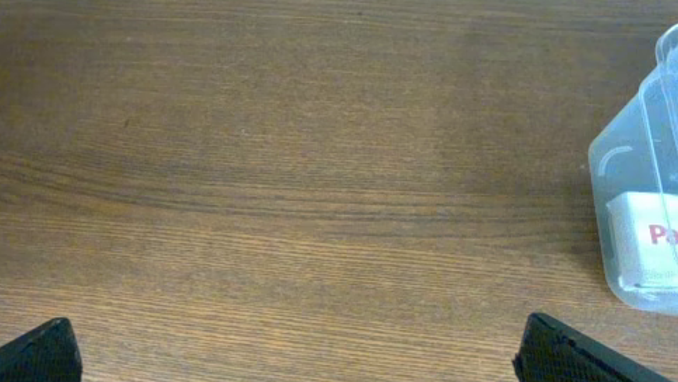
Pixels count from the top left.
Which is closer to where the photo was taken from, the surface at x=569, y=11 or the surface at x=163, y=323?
The closer one is the surface at x=163, y=323.
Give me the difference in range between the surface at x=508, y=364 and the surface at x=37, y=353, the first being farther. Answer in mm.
192 millimetres farther.
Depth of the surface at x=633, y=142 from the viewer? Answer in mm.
Looks like 279 millimetres.
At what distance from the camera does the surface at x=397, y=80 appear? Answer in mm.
Approximately 348 millimetres.
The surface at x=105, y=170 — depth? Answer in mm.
Looks like 316 millimetres.
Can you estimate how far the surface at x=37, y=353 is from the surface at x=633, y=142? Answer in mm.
Best guess: 308 millimetres.
